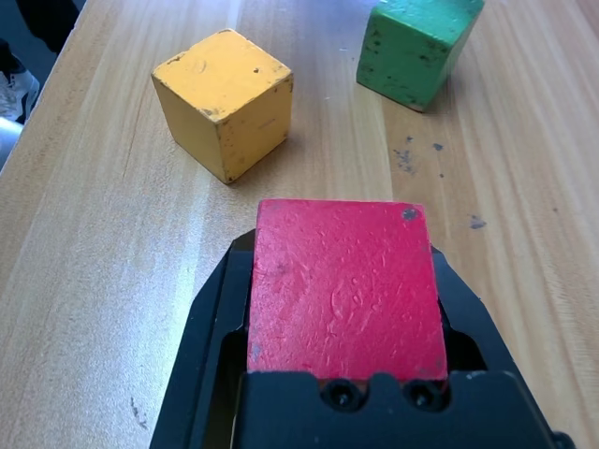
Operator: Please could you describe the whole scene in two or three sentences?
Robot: A black gripper is over a light wooden tabletop with a red block between its jaws. A yellow block and a green block rest on the table beyond it, and all three blocks look worn. The table surface has a few dark marks, and part of a shoe can be seen past its edge at the upper left.
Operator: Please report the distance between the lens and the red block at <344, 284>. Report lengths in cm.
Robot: 8.1 cm
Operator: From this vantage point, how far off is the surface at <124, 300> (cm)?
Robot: 13.6 cm
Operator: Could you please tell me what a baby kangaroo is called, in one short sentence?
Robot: A baby kangaroo is called a joey.
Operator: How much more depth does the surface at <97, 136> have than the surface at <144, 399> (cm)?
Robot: 5.1 cm
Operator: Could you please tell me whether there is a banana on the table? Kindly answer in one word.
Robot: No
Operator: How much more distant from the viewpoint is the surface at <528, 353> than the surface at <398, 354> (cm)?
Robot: 5.8 cm
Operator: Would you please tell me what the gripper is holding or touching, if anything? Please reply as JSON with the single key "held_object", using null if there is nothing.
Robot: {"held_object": "red block"}
